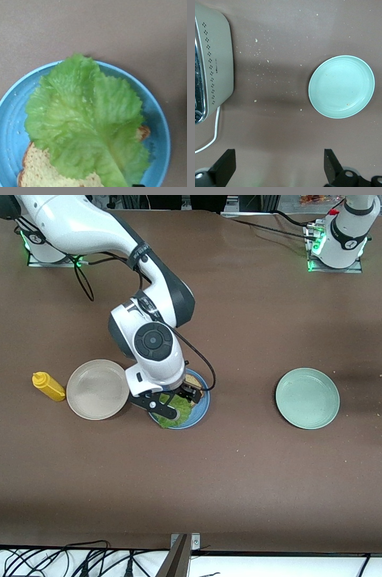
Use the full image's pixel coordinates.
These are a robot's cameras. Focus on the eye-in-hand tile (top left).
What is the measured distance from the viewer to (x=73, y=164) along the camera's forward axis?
0.254 meters

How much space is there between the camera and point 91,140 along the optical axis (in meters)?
0.252

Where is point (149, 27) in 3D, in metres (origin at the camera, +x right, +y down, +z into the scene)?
(0.061, -0.072, 0.280)

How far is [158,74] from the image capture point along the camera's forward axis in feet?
0.946

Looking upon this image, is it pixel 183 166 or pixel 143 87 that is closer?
pixel 143 87

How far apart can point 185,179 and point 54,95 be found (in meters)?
0.191

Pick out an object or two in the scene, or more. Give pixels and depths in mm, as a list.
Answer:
- blue plate (5, 156): 283 mm
- crinkly green lettuce leaf (85, 124): 252 mm

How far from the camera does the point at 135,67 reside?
286 millimetres

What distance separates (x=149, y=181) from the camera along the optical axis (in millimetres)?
285

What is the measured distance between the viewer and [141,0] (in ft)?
0.905

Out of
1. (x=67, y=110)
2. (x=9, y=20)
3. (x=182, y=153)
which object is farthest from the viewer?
(x=182, y=153)

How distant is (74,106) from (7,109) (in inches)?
3.14

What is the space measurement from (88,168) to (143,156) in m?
0.063

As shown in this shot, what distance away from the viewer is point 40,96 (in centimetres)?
25.6

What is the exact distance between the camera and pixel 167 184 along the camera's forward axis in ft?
1.017

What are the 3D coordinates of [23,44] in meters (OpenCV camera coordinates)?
(-0.079, -0.055, 0.279)

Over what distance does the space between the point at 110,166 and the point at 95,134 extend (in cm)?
3.8

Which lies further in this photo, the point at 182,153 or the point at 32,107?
the point at 182,153
